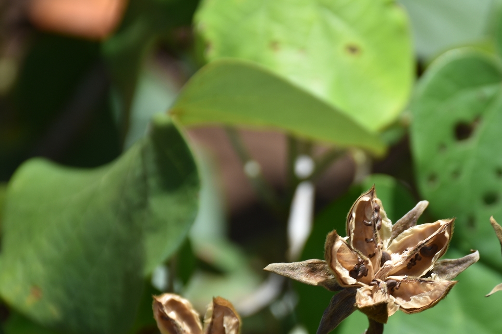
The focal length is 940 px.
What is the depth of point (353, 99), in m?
0.287
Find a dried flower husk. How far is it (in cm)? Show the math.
Pixel: (381, 264)
Edge pixels: (266, 269), (477, 252)
Span in pixels = √((477 − 266)² + (269 − 252)²) = 212 px
Actual span ≈ 4.6 cm
Depth = focal length × actual span / span in pixels = 940 × 4.6 / 212 = 20.4 cm
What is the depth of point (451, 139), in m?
0.281
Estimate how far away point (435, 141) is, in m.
0.279
